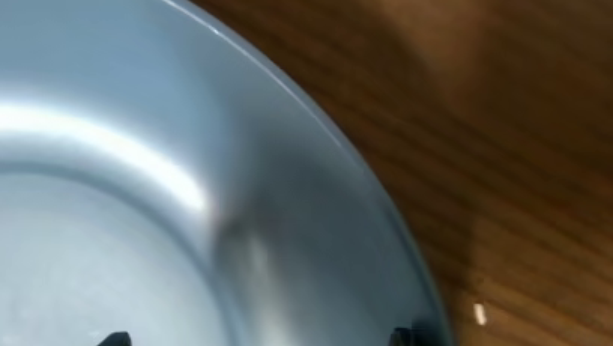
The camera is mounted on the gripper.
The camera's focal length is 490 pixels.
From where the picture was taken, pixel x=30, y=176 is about 115 mm away.
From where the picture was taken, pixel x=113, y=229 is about 118 mm away.
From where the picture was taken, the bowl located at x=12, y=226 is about 115 mm away.
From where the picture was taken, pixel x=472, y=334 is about 138 mm away.
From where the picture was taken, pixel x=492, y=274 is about 138 mm away.
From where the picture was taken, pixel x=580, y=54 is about 136 mm away.
